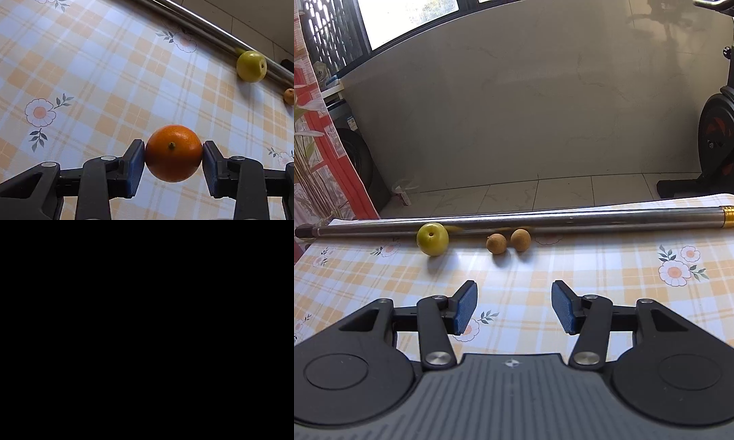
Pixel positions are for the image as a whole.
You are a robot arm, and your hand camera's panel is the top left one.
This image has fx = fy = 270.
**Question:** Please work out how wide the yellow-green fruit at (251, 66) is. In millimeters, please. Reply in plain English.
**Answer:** The physical width of the yellow-green fruit at (251, 66) comes out to 48 millimeters.

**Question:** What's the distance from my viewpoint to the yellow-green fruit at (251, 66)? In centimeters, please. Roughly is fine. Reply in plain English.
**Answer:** The estimated depth of the yellow-green fruit at (251, 66) from the camera is 38 centimeters.

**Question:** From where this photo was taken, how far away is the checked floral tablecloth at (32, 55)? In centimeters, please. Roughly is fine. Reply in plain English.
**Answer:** The checked floral tablecloth at (32, 55) is at a depth of 27 centimeters.

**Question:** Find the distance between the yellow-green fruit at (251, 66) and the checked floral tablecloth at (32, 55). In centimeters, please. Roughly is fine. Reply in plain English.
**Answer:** The real-world distance between the yellow-green fruit at (251, 66) and the checked floral tablecloth at (32, 55) is approximately 29 centimeters.

